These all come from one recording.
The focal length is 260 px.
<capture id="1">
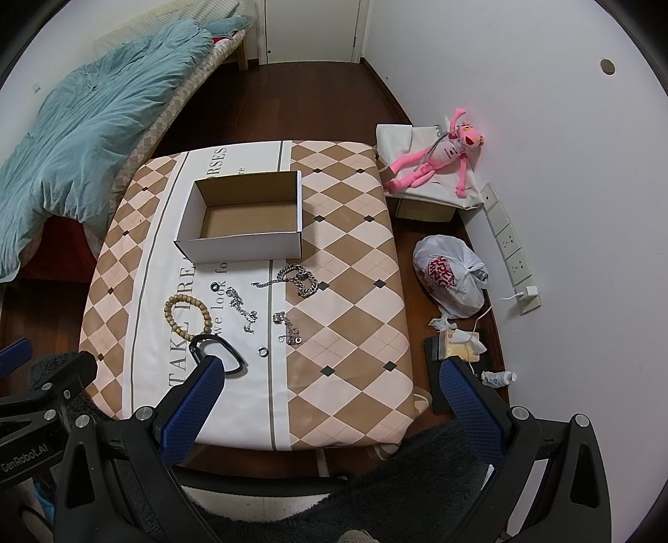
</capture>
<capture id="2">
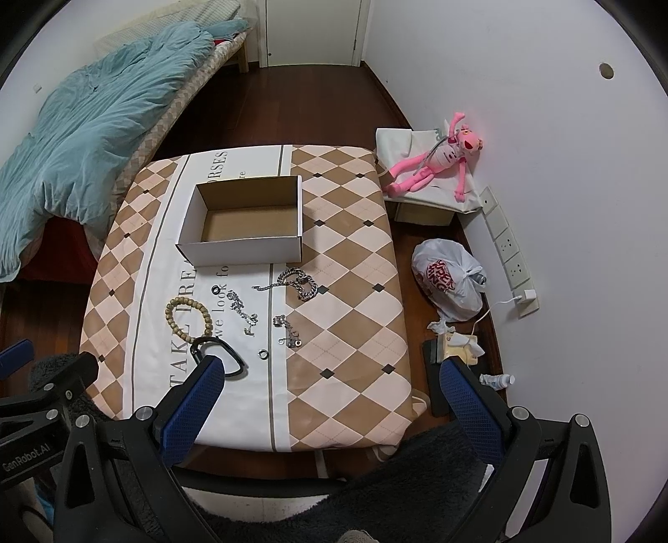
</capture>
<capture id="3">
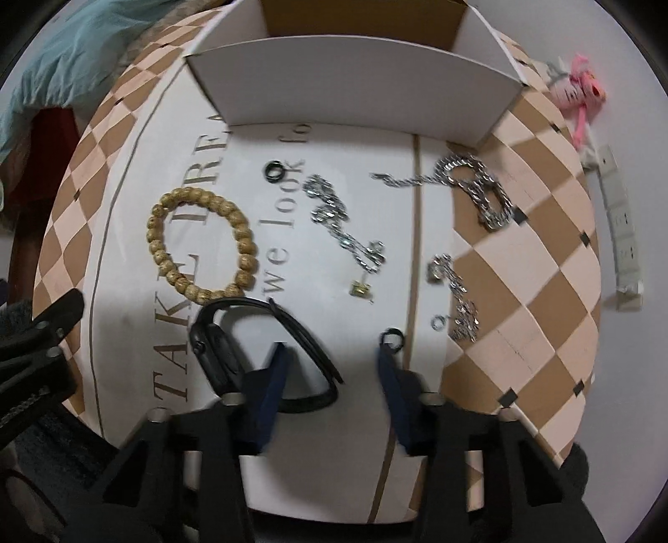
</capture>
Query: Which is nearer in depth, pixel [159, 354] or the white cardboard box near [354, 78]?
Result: The white cardboard box near [354, 78].
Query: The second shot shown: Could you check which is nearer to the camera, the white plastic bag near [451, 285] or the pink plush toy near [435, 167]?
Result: The white plastic bag.
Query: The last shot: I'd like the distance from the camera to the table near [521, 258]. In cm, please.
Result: 13.2 centimeters.
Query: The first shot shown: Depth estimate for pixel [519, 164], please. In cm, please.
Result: 54.2 centimeters.
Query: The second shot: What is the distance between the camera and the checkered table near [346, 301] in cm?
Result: 36.9 centimeters.
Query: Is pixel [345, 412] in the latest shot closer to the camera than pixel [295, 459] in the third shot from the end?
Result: Yes.
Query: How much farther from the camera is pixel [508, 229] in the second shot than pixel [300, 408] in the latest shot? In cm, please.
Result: 52.9 centimeters.
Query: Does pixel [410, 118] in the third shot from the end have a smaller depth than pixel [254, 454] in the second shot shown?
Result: No.
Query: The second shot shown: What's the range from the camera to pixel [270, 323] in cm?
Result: 34.7 centimeters.
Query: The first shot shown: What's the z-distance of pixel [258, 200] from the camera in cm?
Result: 41.3 centimeters.
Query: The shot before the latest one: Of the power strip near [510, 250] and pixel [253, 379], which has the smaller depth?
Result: Pixel [253, 379].
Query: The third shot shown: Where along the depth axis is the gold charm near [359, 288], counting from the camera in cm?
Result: 13.0 centimeters.
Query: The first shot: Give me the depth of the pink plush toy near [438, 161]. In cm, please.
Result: 80.1 centimeters.
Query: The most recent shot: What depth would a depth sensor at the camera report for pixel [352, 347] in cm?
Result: 12.9 centimeters.
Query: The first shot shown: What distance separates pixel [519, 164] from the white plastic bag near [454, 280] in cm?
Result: 41.7 centimeters.
